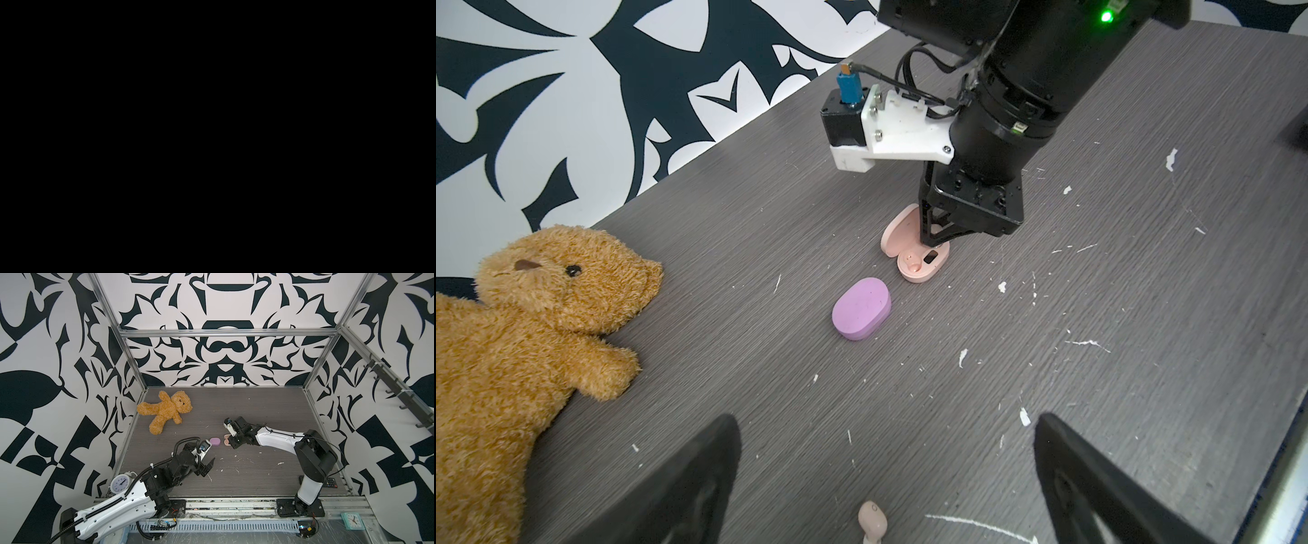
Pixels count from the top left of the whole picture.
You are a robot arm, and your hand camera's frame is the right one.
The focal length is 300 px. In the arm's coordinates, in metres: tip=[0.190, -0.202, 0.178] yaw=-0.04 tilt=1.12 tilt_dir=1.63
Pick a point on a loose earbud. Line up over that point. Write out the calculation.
Loose earbud: pixel (873, 516)
Going straight down, the gripper lands at: (927, 474)
Error right in the image ≈ -0.039 m
Error up in the image ≈ -0.023 m
Image right, in the arm's axes = (cos(yaw), sin(yaw)) = (cos(-0.04), sin(-0.04)) = (0.999, -0.040)
Image up, in the arm's axes = (-sin(yaw), cos(yaw)) = (0.040, 0.999)
Move = error right × image right + error up × image up = -0.039 × (0.999, -0.040) + (-0.023) × (0.040, 0.999) = (-0.040, -0.021) m
Goal = tip + move = (0.190, -0.202) + (-0.040, -0.021) = (0.150, -0.223) m
Distance to move = √((-0.040)² + (-0.021)²) = 0.045 m
Lined up to begin with (within 0.02 m)? 0.045 ≥ 0.02, so no
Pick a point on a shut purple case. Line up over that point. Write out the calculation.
Shut purple case: pixel (861, 309)
Going straight down, the gripper lands at: (927, 474)
Error right in the image ≈ -0.046 m
Error up in the image ≈ 0.119 m
Image right, in the arm's axes = (cos(yaw), sin(yaw)) = (cos(-0.04), sin(-0.04)) = (0.999, -0.040)
Image up, in the arm's axes = (-sin(yaw), cos(yaw)) = (0.040, 0.999)
Move = error right × image right + error up × image up = -0.046 × (0.999, -0.040) + 0.119 × (0.040, 0.999) = (-0.041, 0.121) m
Goal = tip + move = (0.190, -0.202) + (-0.041, 0.121) = (0.149, -0.081) m
Distance to move = √((-0.041)² + 0.121²) = 0.128 m
Lined up to begin with (within 0.02 m)? 0.128 ≥ 0.02, so no
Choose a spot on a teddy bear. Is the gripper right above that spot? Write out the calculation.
Teddy bear: pixel (529, 321)
Going straight down, the gripper lands at: (927, 474)
Error right in the image ≈ -0.368 m
Error up in the image ≈ 0.120 m
Image right, in the arm's axes = (cos(yaw), sin(yaw)) = (cos(-0.04), sin(-0.04)) = (0.999, -0.040)
Image up, in the arm's axes = (-sin(yaw), cos(yaw)) = (0.040, 0.999)
Move = error right × image right + error up × image up = -0.368 × (0.999, -0.040) + 0.120 × (0.040, 0.999) = (-0.363, 0.135) m
Goal = tip + move = (0.190, -0.202) + (-0.363, 0.135) = (-0.173, -0.067) m
Distance to move = √((-0.363)² + 0.135²) = 0.387 m
Lined up (within 0.02 m)? 0.387 ≥ 0.02, so no
